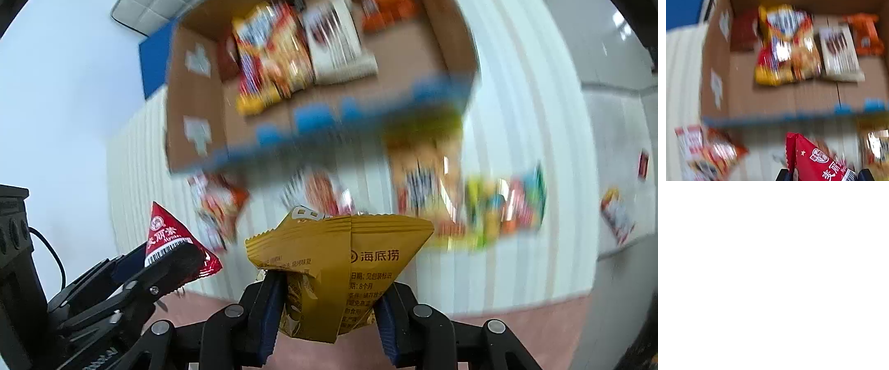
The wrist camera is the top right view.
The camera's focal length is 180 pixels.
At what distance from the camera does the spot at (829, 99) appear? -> 31.2 centimetres
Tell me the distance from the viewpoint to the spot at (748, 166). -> 28.9 centimetres
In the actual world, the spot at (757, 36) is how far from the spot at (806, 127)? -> 18.9 centimetres
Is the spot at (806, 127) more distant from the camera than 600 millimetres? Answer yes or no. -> no
